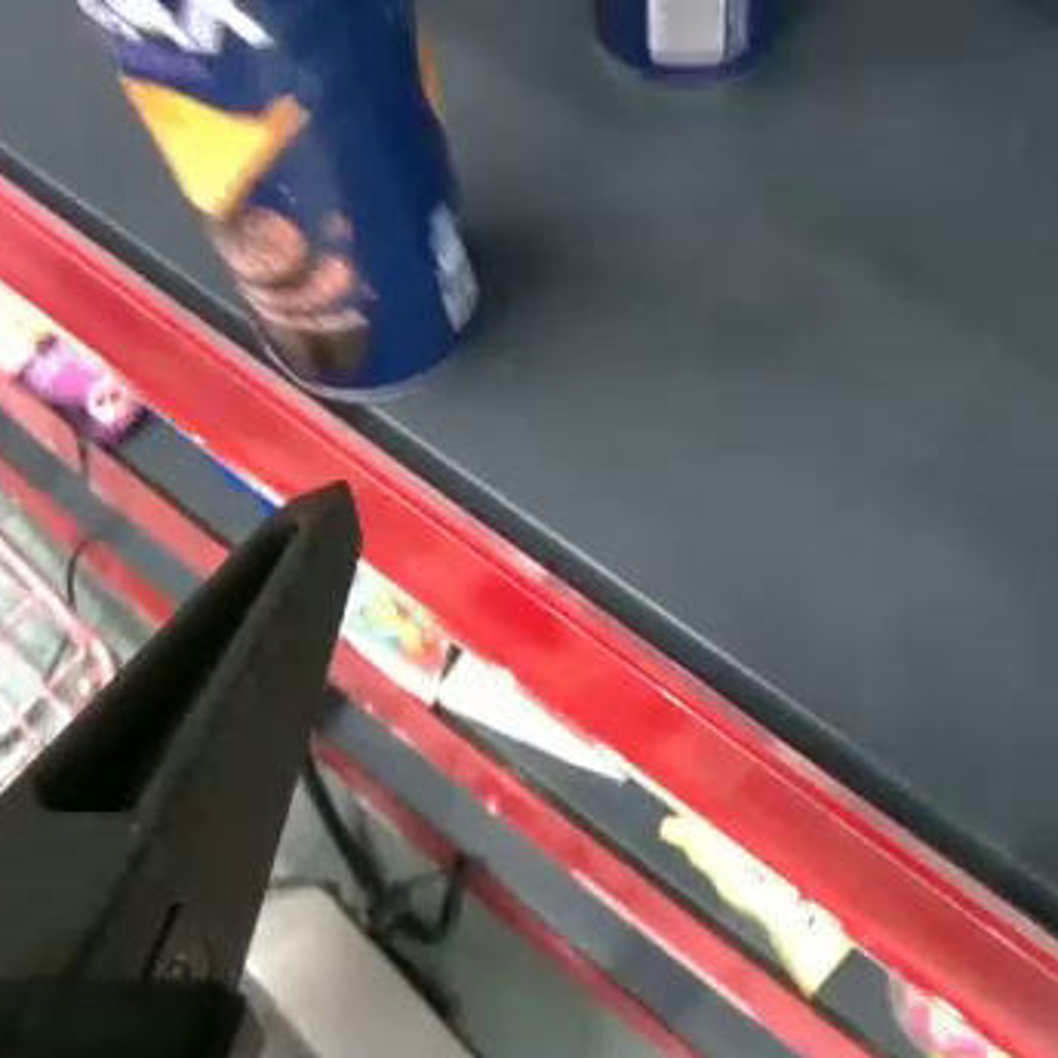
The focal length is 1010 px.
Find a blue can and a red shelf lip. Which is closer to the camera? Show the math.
Blue can: pixel (275, 87), depth ≈ 19.4 cm
Red shelf lip: pixel (924, 918), depth ≈ 23.6 cm
Compare the depths: 19.4 < 23.6
Closer: blue can
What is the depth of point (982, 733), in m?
0.24
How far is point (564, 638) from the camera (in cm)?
26.2
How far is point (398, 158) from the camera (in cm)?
22.7
